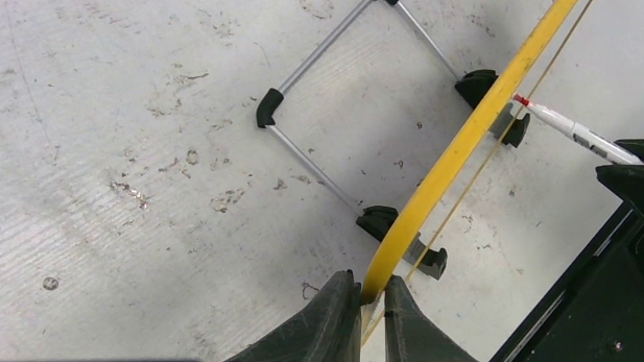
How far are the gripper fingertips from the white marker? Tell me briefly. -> The gap is 190 millimetres.
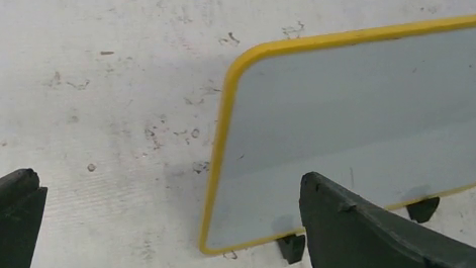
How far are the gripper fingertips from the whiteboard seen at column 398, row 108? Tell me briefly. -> The gap is 197 millimetres.
